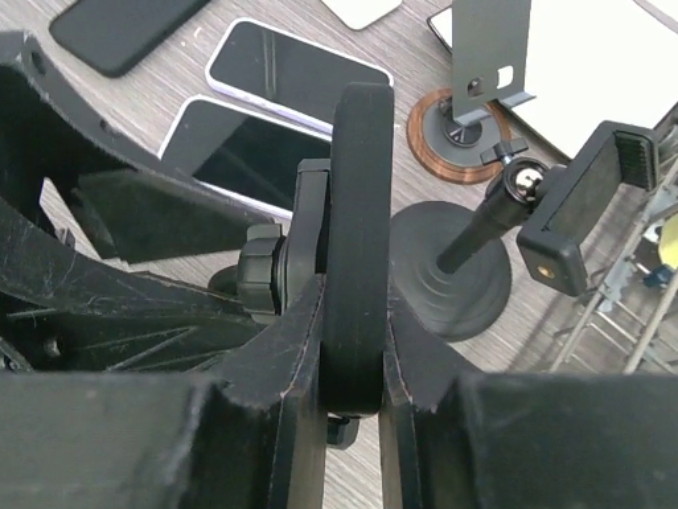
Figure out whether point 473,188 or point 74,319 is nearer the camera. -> Looks like point 74,319.
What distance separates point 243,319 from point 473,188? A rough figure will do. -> It comes to 30 cm.
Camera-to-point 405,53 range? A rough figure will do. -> 47 cm from the camera.
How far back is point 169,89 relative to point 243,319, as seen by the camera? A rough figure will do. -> Something like 24 cm.
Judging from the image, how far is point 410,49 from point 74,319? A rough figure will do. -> The distance is about 40 cm.
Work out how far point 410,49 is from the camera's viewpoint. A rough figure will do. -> 47 cm.
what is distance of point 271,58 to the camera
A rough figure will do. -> 44 cm or so.
